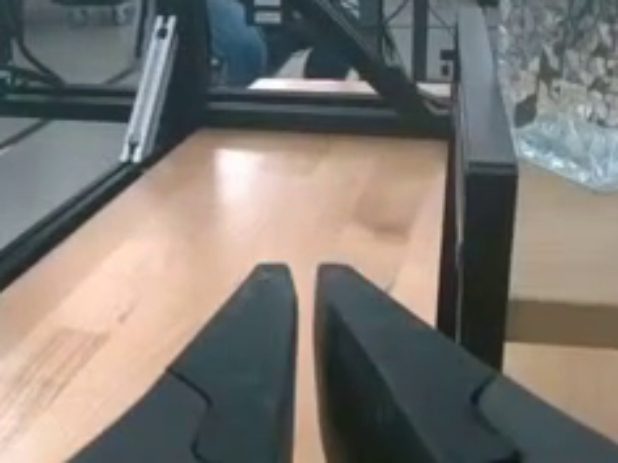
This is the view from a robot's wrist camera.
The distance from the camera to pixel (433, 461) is 69 mm.
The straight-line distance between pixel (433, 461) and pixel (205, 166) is 660 mm.
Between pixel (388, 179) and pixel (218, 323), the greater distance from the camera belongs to pixel (388, 179).
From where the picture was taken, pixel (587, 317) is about 199 mm away.
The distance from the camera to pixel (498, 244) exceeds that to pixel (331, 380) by 95 mm.
